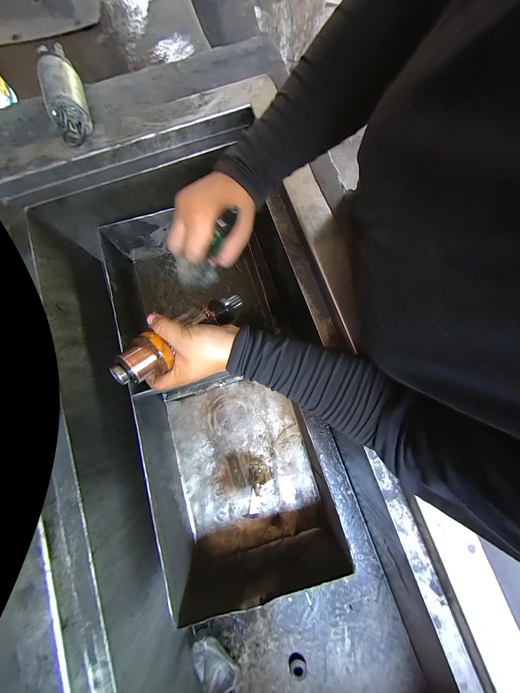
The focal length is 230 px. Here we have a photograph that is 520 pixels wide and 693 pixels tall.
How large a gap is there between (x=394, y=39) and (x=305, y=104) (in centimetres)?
7.3

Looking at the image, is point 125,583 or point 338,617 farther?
point 338,617

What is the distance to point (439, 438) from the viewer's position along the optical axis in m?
0.171

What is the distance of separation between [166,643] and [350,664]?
1.110ft

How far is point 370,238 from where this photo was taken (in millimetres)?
186

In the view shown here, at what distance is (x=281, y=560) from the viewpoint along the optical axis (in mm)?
388

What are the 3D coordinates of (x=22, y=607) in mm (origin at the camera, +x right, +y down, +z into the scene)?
(-270, 296, 257)

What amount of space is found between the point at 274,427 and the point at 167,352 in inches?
12.22

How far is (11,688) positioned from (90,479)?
0.637 feet

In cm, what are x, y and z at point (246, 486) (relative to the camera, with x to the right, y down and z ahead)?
(-2.8, 28.4, 45.9)

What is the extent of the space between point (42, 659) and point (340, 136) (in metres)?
0.664

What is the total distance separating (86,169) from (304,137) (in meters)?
0.372

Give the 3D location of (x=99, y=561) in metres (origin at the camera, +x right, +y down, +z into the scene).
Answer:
(-0.213, 0.287, 0.301)

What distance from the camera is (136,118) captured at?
363mm

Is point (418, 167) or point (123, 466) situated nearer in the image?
point (418, 167)

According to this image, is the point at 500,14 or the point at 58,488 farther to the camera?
the point at 58,488

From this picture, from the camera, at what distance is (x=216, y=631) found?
16.25 inches

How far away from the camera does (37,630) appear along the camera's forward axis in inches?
10.01

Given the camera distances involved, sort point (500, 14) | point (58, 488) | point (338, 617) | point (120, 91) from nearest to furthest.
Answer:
point (500, 14) < point (58, 488) < point (120, 91) < point (338, 617)

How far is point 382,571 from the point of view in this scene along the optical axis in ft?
1.436

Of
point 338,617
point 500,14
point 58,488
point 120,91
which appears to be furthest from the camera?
point 338,617

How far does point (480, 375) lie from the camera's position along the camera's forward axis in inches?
4.66

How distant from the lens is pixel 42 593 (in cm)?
26.1
